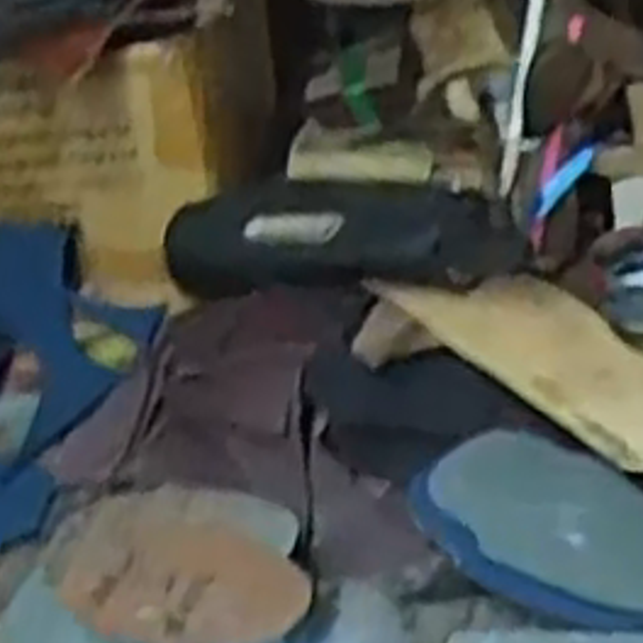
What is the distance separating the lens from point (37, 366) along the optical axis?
1.062 metres

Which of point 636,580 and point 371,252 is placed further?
point 371,252

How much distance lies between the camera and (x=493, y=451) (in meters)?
0.854

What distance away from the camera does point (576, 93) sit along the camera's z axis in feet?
3.249

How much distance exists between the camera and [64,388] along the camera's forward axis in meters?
1.066

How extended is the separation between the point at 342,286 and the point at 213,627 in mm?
243

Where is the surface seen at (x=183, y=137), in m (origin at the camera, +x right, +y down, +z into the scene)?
(-0.091, -0.122, 1.058)

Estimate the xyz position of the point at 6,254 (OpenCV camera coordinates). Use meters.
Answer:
(-0.205, -0.044, 1.051)

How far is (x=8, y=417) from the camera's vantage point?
105.8 centimetres

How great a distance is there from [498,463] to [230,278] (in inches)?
10.19

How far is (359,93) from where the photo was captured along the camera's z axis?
1164mm

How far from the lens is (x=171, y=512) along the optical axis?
2.892 ft

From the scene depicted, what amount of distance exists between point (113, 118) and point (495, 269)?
0.905 ft

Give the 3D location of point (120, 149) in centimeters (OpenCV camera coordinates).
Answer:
(-13.1, -11.3, 104.5)

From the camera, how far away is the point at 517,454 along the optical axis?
85.4 centimetres

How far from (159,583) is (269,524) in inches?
2.57

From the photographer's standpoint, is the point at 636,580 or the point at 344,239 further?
the point at 344,239

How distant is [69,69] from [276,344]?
0.218 meters

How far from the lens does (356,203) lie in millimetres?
967

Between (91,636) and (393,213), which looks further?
(393,213)

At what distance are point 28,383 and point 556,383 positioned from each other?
1.224 ft
